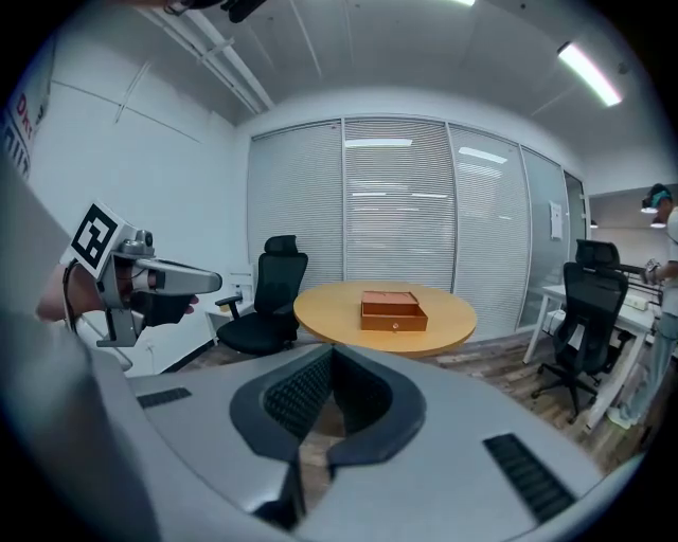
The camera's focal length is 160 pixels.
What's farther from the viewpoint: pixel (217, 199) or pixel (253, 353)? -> Pixel (217, 199) is deeper.
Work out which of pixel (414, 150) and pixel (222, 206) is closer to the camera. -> Closer: pixel (414, 150)
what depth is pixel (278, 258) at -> It's 4.6 ft away.
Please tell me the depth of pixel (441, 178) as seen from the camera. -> Roughly 4.2 ft.
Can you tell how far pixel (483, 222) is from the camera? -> Roughly 4.1 ft.
